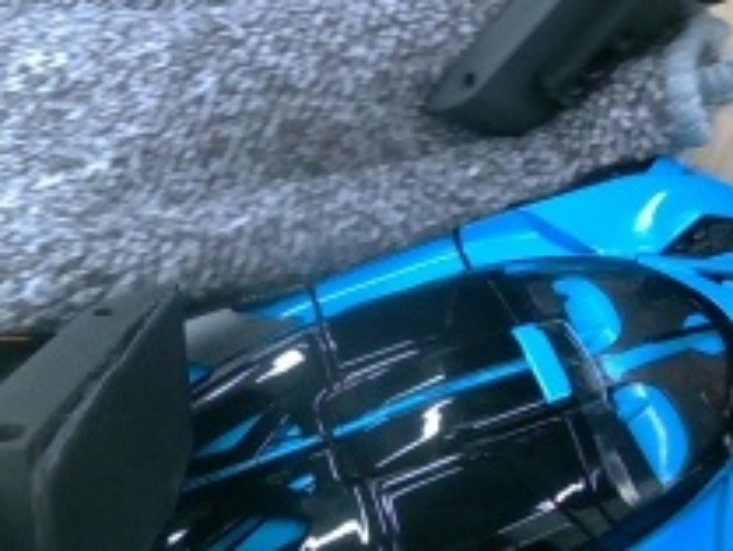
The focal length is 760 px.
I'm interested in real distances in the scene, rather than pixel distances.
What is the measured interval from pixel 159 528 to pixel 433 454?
0.030 meters

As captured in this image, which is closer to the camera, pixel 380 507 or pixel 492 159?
pixel 380 507

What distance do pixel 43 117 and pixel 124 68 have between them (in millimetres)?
18

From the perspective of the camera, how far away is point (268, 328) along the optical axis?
10.0cm

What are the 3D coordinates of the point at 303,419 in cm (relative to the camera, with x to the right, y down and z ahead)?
(-0.7, 1.7, 9.0)

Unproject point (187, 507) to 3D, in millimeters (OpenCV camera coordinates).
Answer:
(-20, 26, 86)

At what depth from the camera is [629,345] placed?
0.326 ft

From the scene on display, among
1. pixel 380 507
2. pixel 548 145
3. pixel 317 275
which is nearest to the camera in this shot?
pixel 380 507

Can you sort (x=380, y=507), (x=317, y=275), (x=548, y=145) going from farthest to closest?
1. (x=548, y=145)
2. (x=317, y=275)
3. (x=380, y=507)

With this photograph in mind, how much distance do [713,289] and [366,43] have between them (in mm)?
65

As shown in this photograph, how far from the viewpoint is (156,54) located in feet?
0.407

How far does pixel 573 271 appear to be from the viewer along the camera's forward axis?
0.363ft

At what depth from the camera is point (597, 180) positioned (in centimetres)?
12.3

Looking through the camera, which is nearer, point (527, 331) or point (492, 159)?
point (527, 331)

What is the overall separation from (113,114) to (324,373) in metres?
0.057

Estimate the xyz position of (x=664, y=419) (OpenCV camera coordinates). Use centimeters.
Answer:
(3.8, 1.9, 9.6)

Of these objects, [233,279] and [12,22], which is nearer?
[233,279]

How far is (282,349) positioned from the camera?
0.097m

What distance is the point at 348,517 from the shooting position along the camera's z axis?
83 mm

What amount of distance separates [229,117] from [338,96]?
1.7cm

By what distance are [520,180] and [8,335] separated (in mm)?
79

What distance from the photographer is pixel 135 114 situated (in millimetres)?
120

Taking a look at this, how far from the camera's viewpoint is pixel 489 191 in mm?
123
